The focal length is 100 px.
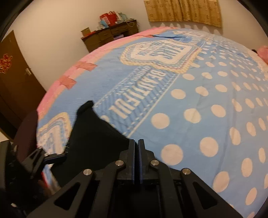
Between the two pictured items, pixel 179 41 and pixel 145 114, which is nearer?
pixel 145 114

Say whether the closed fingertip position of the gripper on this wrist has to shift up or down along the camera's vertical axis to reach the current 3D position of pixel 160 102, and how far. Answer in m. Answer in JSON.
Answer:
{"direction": "up", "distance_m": 0.060}

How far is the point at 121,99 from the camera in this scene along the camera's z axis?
0.217 m

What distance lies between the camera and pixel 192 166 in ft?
0.342

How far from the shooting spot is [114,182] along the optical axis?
0.054 m

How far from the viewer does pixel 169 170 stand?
0.214ft

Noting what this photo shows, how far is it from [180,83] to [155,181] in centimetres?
20.8

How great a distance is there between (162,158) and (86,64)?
0.511 m

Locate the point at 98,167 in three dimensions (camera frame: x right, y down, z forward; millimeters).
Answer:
(-49, 71, 121)

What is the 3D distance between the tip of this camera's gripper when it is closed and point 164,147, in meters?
0.040

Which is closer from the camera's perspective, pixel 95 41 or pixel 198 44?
pixel 198 44

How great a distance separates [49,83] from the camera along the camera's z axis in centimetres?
143.1

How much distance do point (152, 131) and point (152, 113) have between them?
1.43 inches

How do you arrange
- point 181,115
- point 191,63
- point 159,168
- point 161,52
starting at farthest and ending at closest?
point 161,52, point 191,63, point 181,115, point 159,168

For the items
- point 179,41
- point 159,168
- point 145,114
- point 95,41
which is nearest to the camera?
point 159,168

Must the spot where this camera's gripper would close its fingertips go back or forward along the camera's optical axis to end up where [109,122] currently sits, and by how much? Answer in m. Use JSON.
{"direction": "forward", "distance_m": 0.058}

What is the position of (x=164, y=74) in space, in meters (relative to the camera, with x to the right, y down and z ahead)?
(0.076, -0.101, 0.239)

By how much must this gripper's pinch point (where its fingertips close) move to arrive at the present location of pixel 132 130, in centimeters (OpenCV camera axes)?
(-0.5, -1.2, 3.7)

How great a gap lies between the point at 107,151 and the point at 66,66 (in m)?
2.235

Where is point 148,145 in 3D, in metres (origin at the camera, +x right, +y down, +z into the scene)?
(0.020, 0.043, 0.143)

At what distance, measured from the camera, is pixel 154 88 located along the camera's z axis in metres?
0.214

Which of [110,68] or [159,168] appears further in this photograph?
[110,68]

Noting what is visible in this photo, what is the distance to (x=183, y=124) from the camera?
14.6 centimetres

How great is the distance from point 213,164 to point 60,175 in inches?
9.64

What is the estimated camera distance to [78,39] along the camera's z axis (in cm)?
145.6

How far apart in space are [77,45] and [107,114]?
2.254m

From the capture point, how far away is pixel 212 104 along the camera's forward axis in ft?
0.487
